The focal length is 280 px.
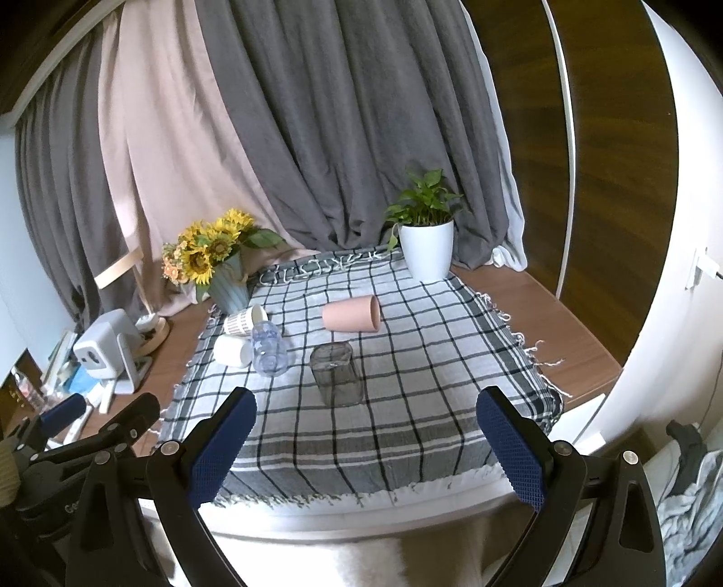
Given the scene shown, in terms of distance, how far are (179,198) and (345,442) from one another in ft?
2.580

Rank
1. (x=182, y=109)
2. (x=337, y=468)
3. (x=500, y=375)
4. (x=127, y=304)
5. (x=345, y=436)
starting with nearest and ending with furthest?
(x=337, y=468) → (x=345, y=436) → (x=500, y=375) → (x=182, y=109) → (x=127, y=304)

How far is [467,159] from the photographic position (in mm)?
560

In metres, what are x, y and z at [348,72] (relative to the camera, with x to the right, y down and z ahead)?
(-0.041, -0.588, 0.499)

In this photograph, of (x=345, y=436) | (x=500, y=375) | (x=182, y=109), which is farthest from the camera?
(x=182, y=109)

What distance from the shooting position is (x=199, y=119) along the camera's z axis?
1.720 ft

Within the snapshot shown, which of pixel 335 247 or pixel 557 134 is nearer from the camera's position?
pixel 557 134

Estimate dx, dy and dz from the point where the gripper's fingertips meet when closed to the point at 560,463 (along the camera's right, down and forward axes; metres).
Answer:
(0.057, 0.009, -0.071)

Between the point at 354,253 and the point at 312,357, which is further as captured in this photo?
the point at 354,253

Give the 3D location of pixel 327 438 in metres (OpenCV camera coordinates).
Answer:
(-0.056, 0.190, 0.384)

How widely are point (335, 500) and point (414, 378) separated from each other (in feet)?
0.933

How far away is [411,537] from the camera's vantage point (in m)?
0.744

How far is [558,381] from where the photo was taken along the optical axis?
14.96 inches

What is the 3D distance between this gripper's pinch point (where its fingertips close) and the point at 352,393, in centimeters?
32.6

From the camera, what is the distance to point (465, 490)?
0.459 metres

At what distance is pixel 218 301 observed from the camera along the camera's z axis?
0.717 metres

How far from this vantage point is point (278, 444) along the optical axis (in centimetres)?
38.2

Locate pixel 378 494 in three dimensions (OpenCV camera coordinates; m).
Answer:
(0.024, 0.333, 0.425)

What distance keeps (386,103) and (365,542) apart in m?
1.386

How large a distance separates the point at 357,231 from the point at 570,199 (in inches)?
23.37

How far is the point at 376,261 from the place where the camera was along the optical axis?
0.836 meters

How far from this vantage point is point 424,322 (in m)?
0.571

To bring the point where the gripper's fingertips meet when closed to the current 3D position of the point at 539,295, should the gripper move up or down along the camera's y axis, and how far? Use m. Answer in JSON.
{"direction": "up", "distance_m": 0.074}

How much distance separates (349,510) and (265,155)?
895 mm

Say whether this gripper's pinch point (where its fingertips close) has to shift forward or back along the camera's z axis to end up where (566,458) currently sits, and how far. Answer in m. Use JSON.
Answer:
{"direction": "back", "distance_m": 0.070}

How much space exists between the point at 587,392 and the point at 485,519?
28.97 inches
